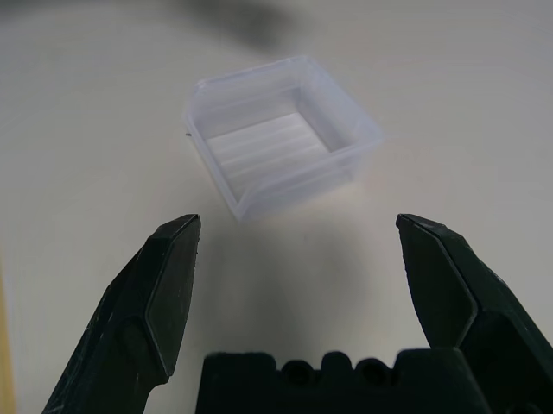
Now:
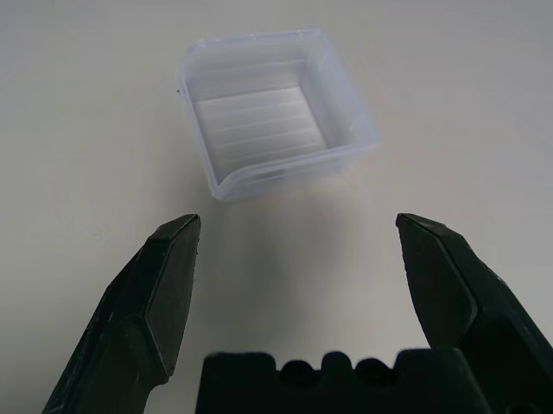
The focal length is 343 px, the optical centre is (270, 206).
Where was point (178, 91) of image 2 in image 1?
[188, 135]
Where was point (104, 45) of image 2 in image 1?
[117, 108]
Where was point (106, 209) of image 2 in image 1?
[135, 244]
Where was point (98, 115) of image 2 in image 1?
[118, 165]
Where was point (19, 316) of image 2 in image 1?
[63, 356]
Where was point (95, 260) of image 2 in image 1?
hidden
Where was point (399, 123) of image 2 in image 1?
[398, 126]
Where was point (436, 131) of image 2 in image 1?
[436, 126]
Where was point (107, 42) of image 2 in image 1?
[119, 105]
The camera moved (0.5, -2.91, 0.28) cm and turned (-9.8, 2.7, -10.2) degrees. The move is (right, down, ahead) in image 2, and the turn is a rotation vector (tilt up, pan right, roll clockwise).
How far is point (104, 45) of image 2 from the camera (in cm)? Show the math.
Match in image 1: (117, 108)
Lens distortion: small
Without the rotation = (117, 108) rotated by (9.8, -2.7, 10.2) degrees = (112, 7)
Shift in y = 7 − 45 = -38 px
Pixels from centre = 7 − 206 = -199 px
Depth = (focal length × move down − pixels from centre × move ahead) / shift = (343 × (-2.91) − (-199) × 0.28) / (-38) = (-998.13 − (-55.72)) / (-38) = -942.41 / (-38) = 24.8 cm
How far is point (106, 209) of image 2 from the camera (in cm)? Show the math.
Match in image 1: (135, 244)
Lens distortion: small
Without the rotation = (135, 244) rotated by (9.8, -2.7, 10.2) degrees = (116, 159)
Shift in y = 159 − 209 = -50 px
Pixels from centre = 159 − 206 = -47 px
Depth = (focal length × move down − pixels from centre × move ahead) / shift = (343 × (-2.91) − (-47) × 0.28) / (-50) = (-998.13 − (-13.16)) / (-50) = -984.97 / (-50) = 19.7 cm
